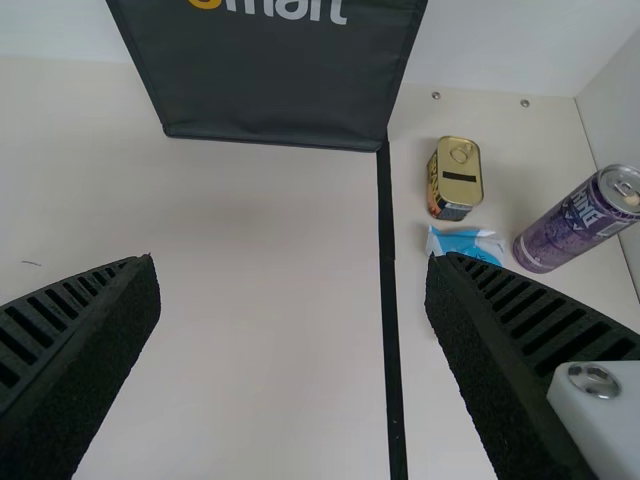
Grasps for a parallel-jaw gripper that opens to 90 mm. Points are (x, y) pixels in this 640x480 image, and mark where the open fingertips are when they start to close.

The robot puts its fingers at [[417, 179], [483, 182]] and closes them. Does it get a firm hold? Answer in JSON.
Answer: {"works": true}

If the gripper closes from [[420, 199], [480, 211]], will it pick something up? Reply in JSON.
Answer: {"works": true}

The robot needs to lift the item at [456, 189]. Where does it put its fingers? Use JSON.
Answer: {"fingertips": [[418, 156], [483, 171]]}

